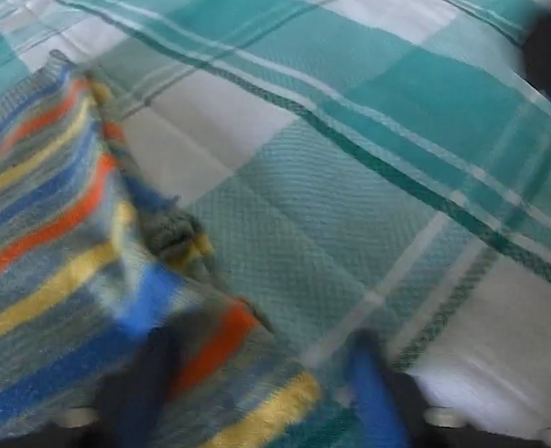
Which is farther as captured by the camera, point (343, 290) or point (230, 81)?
point (230, 81)

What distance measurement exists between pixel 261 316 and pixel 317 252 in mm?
29

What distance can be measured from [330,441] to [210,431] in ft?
0.100

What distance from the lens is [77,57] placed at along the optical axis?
0.245m

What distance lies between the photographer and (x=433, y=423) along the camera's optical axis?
0.239 ft

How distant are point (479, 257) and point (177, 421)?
106mm

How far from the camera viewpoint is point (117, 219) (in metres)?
0.134

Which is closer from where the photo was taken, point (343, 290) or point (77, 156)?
point (343, 290)

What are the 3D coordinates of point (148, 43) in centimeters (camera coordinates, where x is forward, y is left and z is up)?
(24.3, 8.4, 12.1)

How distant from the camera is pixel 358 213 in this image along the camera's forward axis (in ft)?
0.461

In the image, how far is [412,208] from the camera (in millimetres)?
139

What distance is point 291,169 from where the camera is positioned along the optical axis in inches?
6.17

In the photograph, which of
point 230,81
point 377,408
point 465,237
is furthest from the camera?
point 230,81

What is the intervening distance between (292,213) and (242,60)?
0.114m

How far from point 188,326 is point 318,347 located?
3.6 centimetres

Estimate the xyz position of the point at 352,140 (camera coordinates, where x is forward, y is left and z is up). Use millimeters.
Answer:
(164, -32, 34)

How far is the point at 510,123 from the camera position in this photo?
16.4 cm

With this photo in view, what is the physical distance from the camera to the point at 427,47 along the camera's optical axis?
0.675 ft

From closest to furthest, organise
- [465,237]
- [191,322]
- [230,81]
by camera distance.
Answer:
[191,322]
[465,237]
[230,81]

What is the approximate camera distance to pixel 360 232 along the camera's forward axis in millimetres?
135

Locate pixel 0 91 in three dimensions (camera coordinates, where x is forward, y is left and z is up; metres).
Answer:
(0.230, 0.195, 0.097)

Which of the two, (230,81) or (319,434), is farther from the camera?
(230,81)

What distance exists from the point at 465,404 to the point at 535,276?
52 millimetres
